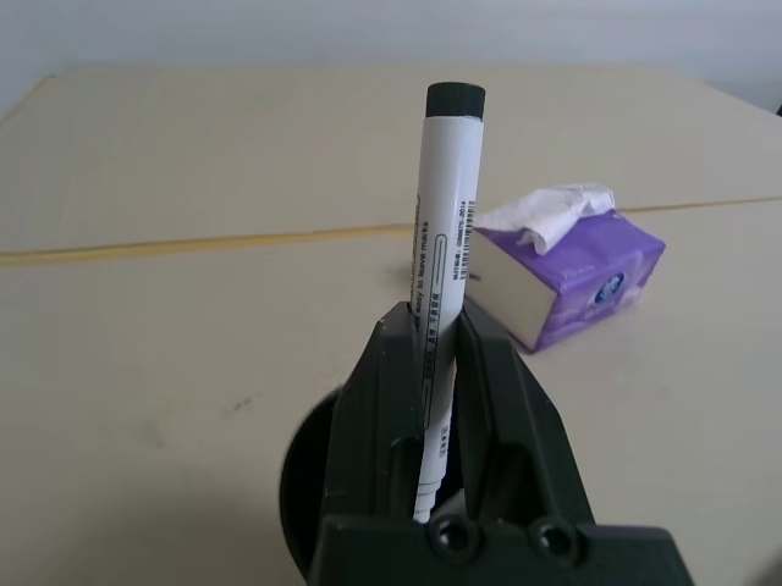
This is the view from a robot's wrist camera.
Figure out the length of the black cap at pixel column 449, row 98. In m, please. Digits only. 0.013
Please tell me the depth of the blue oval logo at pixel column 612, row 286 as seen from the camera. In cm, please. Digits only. 33.1
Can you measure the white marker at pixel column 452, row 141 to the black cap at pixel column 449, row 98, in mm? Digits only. 10
